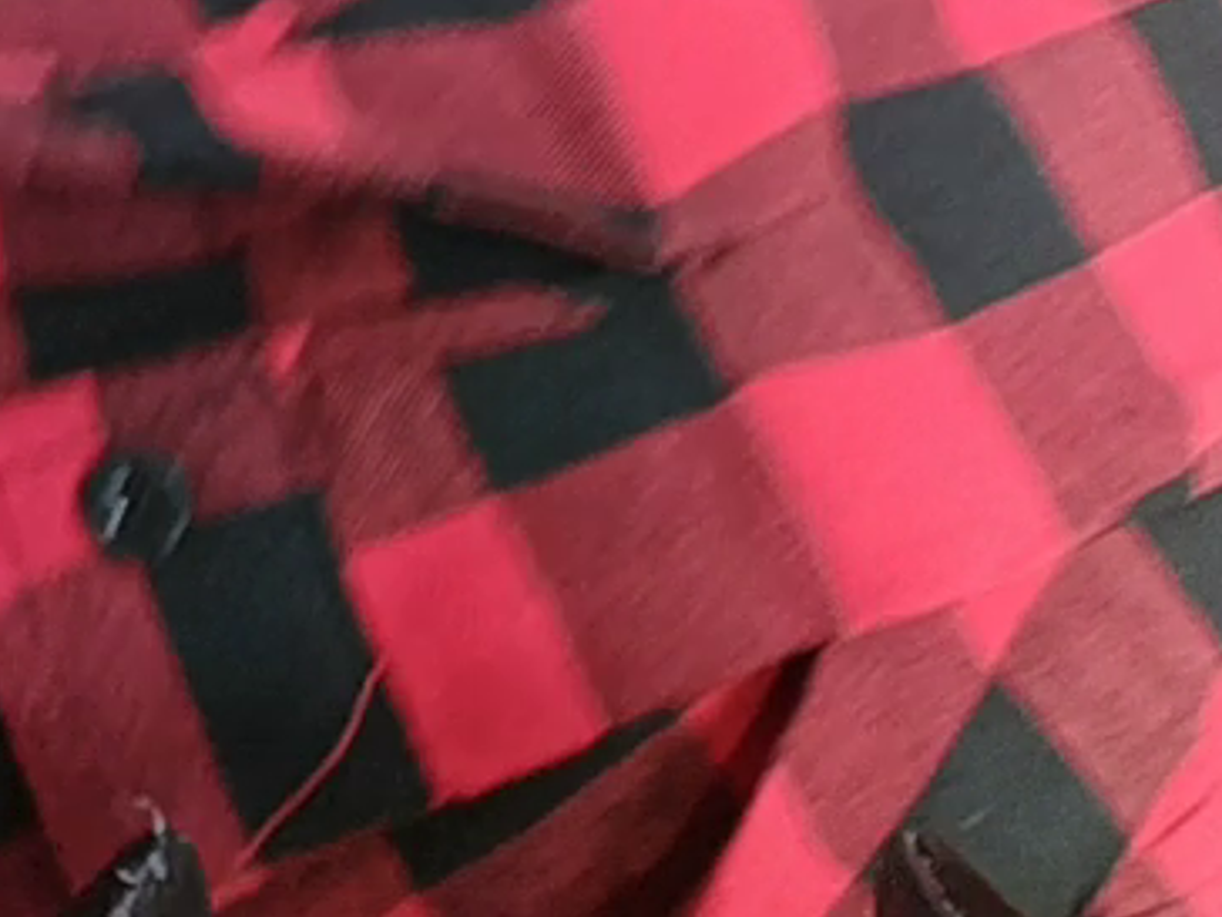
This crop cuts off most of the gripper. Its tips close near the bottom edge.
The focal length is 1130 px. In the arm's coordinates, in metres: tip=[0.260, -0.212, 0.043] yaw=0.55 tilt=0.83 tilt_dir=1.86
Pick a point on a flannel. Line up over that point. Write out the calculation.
Flannel: pixel (555, 377)
Where the gripper would land: (471, 861)
Offset right in the picture: about 0.009 m
Offset up in the picture: about 0.057 m
Picture right, in the arm's axes = (cos(yaw), sin(yaw)) = (cos(0.55), sin(0.55)) = (0.853, 0.523)
Picture up, in the arm's axes = (-sin(yaw), cos(yaw)) = (-0.523, 0.853)
Move = offset right * picture right + offset up * picture up = 0.009 * (0.853, 0.523) + 0.057 * (-0.523, 0.853) = (-0.022, 0.053) m
Goal = tip + move = (0.260, -0.212) + (-0.022, 0.053) = (0.238, -0.159) m
Length of the move = sqrt((-0.022)^2 + 0.053^2) = 0.057 m
Lined up already (within 0.02 m)? 0.057 >= 0.02, so no
